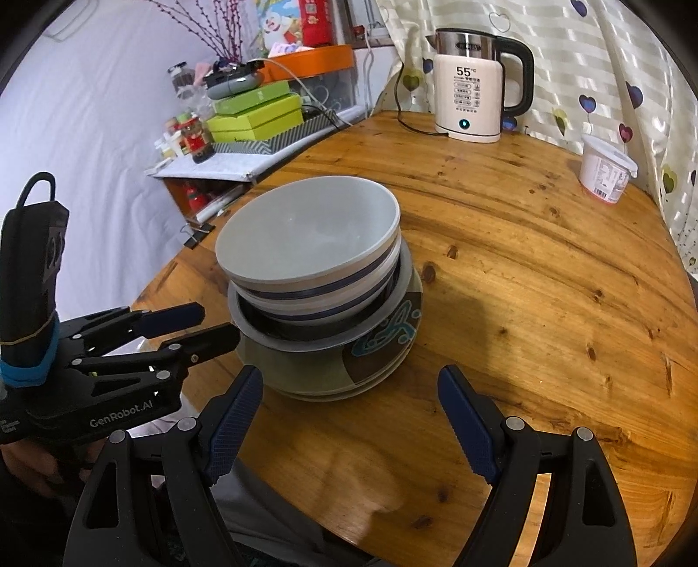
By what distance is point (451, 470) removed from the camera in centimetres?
13.9

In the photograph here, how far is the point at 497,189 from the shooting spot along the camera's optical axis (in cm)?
30.9

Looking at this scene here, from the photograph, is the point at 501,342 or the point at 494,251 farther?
the point at 494,251

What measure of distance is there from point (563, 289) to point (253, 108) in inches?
25.92

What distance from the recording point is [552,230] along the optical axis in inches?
9.77

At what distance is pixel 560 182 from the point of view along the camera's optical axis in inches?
12.28

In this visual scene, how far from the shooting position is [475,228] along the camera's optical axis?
26.7cm

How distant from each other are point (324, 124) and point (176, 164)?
1.794 feet

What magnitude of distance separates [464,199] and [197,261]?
356 millimetres

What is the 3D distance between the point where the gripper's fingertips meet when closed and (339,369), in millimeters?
36

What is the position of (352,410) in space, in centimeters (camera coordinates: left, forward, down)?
(-0.3, 17.7, 8.0)

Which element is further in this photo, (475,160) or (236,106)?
(236,106)

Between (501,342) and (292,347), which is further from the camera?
(501,342)

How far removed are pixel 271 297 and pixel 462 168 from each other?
36.5 centimetres

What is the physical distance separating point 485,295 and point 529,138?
0.517 metres

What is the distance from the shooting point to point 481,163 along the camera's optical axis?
1.178ft

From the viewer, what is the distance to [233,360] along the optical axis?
0.217 metres

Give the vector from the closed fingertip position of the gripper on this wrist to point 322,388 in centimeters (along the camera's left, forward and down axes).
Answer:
(1.7, 2.7, 2.0)

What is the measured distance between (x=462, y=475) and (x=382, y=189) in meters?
0.194

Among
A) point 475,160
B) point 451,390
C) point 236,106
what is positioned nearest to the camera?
point 451,390

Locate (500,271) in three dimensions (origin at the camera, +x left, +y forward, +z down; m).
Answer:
(-0.145, 0.227, -0.023)

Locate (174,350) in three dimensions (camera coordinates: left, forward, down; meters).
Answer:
(0.091, 0.118, 0.028)

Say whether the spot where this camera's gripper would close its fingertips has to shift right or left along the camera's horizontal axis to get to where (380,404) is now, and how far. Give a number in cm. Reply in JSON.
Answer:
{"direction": "right", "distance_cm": 2.1}

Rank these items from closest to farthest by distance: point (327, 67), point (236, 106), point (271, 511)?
1. point (271, 511)
2. point (236, 106)
3. point (327, 67)

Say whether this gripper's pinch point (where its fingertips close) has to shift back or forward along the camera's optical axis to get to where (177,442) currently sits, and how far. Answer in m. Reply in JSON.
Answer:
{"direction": "back", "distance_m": 0.068}

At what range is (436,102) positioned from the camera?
1.381 feet

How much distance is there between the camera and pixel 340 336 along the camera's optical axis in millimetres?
143
